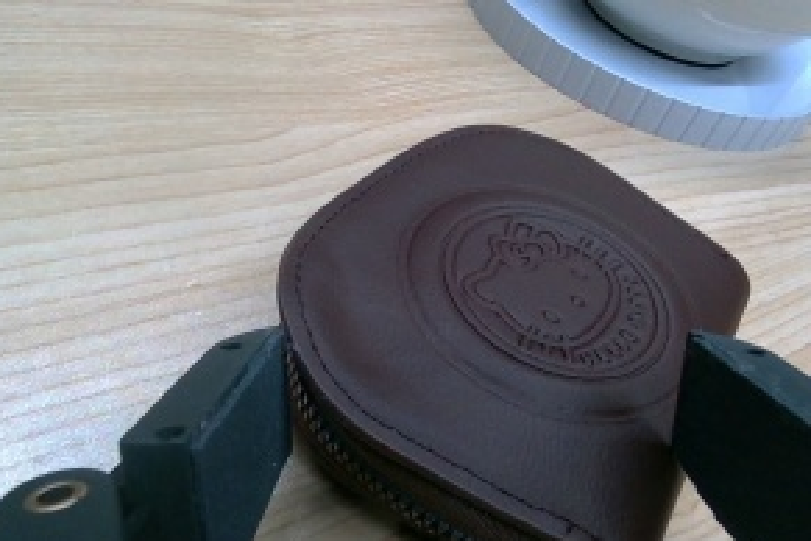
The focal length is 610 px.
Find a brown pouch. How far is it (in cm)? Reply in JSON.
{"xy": [500, 285], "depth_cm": 12.1}
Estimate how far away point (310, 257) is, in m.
0.11
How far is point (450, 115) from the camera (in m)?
0.20
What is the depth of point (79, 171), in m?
0.15
